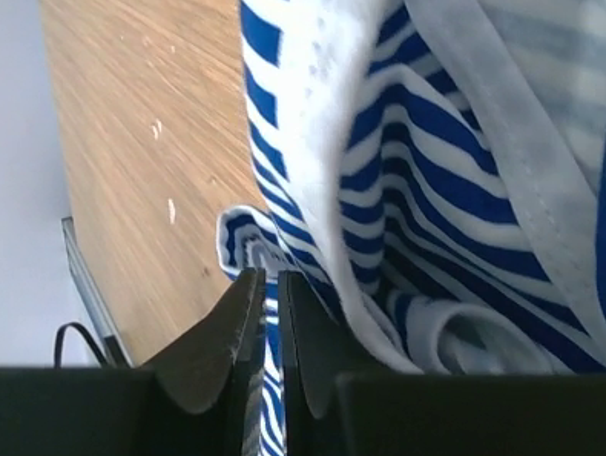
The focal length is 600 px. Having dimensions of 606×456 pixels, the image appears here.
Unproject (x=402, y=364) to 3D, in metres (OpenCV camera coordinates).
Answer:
(0.014, 0.020, 0.089)

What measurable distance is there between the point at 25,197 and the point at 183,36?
0.53 metres

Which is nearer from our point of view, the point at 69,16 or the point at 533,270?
the point at 533,270

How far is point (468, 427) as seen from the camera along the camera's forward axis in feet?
0.11

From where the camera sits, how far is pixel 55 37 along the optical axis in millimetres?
494

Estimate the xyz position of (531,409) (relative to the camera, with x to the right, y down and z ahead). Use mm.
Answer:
(13, 10, 34)

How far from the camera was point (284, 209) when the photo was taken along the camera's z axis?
12.1 centimetres

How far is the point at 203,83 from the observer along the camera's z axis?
233mm

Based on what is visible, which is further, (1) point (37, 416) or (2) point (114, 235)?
(2) point (114, 235)

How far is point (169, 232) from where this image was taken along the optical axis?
0.33 m

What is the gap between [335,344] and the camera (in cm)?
9.5

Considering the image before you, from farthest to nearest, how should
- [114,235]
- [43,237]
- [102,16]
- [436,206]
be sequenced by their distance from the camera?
[43,237], [114,235], [102,16], [436,206]

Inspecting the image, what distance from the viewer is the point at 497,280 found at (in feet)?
0.39

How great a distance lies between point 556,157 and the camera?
10.2 centimetres

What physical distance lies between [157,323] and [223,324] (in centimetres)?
31.6

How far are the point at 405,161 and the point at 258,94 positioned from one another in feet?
0.12

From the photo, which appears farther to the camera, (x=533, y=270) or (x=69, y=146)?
(x=69, y=146)

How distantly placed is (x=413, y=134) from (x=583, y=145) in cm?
3.5

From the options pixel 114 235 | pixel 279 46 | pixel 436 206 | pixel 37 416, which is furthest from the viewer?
pixel 114 235

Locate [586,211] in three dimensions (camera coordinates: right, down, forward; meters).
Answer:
(0.047, -0.003, 0.100)

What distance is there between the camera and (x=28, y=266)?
2.399 ft

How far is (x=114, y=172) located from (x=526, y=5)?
0.36m

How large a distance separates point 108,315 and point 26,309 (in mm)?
247
